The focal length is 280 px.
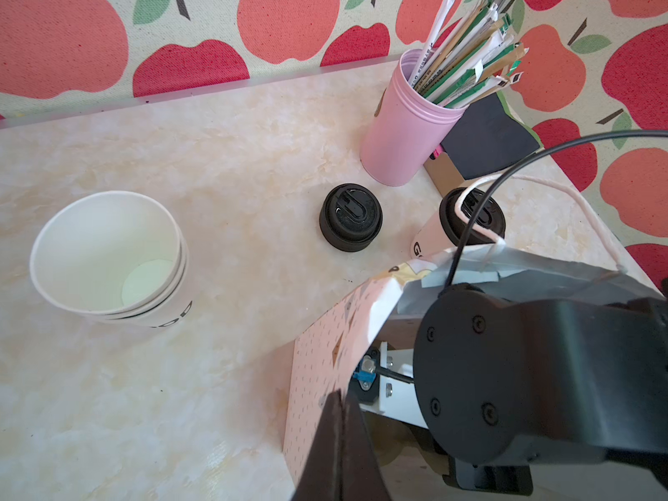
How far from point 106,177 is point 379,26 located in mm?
558

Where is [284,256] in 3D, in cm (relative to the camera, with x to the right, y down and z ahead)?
(-6.7, 0.7, 38.8)

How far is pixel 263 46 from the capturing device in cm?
48.0

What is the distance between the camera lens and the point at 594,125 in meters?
0.601

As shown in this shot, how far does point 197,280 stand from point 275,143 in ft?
0.764

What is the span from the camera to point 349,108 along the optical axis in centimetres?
52.3

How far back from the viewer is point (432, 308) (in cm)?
13.2

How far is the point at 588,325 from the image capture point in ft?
0.272

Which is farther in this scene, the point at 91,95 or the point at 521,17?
the point at 521,17

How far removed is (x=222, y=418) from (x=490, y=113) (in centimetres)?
64.8

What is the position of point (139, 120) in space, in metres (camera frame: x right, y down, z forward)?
(-0.278, -0.174, 0.406)

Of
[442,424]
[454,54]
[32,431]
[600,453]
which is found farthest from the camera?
[454,54]

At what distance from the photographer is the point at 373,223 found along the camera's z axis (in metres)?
0.393

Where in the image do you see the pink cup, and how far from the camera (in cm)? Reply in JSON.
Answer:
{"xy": [401, 130], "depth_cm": 38.5}

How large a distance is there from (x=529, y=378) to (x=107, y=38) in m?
0.538

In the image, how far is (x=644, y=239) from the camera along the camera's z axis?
1.977 feet

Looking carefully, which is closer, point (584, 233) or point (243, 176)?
point (243, 176)

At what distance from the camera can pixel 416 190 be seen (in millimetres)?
493
